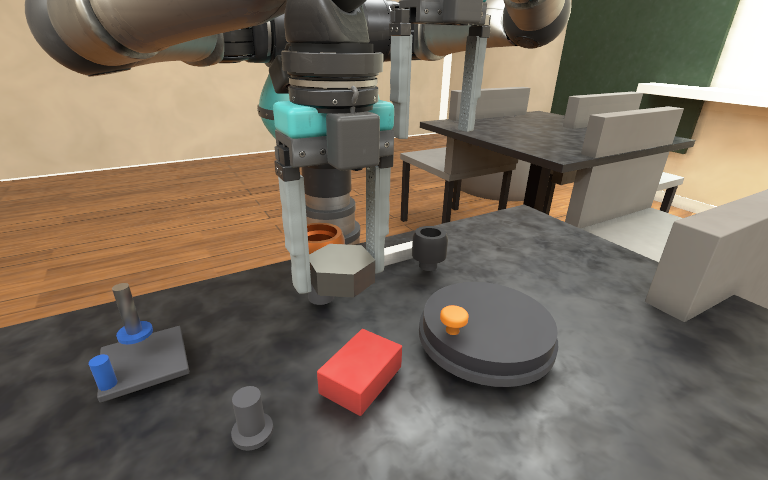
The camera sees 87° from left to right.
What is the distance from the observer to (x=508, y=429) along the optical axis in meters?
0.429

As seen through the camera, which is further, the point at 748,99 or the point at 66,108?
the point at 66,108

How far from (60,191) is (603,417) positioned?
3.891 meters

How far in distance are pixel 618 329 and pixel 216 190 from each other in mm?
3169

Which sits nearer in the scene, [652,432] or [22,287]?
[652,432]

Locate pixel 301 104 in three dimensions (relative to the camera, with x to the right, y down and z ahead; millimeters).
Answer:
(-55, -91, 272)

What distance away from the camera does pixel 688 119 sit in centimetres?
283.6

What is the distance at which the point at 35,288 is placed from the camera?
6.407 feet

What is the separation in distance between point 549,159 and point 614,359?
102.4 centimetres

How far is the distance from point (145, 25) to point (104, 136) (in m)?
4.098

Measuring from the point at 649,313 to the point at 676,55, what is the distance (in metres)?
3.070

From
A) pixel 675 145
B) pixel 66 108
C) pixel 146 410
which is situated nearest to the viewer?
pixel 146 410

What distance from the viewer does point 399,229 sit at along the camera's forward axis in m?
2.629

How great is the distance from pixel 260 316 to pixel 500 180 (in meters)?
2.732

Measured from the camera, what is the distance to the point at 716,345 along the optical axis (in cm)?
55.5

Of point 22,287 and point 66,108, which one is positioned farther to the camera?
point 66,108

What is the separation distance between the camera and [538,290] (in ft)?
2.195

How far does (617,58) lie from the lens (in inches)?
124.53

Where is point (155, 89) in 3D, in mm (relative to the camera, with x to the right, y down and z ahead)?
(-2053, -1352, 3650)

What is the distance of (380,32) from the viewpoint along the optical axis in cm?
71.2

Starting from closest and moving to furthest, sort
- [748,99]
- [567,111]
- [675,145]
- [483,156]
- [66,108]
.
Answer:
1. [675,145]
2. [567,111]
3. [483,156]
4. [748,99]
5. [66,108]

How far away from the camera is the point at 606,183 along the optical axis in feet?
5.048

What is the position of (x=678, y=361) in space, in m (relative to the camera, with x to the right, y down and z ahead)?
(0.381, 0.157, 0.525)
